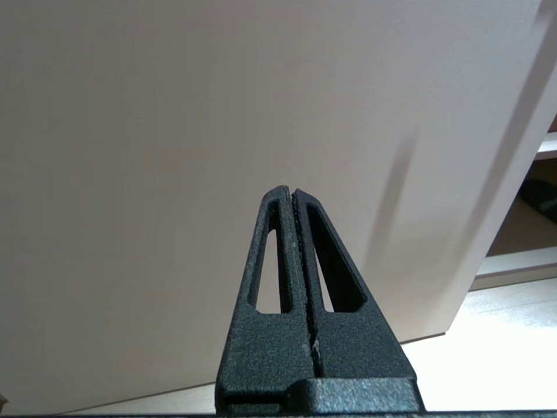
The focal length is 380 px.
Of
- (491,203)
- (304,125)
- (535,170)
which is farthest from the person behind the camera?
(535,170)

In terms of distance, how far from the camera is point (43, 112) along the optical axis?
0.38 metres

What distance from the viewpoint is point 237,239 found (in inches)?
21.81

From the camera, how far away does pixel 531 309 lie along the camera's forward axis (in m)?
0.94

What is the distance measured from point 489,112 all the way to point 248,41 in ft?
1.10

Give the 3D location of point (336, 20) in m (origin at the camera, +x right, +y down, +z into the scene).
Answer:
(0.058, -0.192, 0.389)

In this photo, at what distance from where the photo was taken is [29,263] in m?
0.50

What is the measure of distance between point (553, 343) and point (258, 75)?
917 millimetres

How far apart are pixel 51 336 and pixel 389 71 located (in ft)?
2.14

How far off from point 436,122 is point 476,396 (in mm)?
615

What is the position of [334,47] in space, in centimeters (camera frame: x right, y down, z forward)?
(5.9, -17.2, 40.8)

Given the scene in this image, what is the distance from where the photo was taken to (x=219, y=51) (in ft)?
1.26

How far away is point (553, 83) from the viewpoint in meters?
0.51

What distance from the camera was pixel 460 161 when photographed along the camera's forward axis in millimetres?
555

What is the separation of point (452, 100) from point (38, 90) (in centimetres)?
47.5

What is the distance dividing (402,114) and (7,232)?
1.724ft

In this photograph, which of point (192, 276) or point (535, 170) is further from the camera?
point (535, 170)

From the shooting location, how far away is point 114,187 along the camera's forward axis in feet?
1.50

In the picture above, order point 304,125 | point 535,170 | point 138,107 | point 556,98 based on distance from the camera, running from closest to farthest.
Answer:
point 138,107 < point 304,125 < point 556,98 < point 535,170

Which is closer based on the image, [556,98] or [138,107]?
[138,107]

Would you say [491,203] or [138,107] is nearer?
[138,107]

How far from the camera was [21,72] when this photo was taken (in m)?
0.35

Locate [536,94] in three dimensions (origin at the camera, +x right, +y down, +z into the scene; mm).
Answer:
(338, -149, 512)
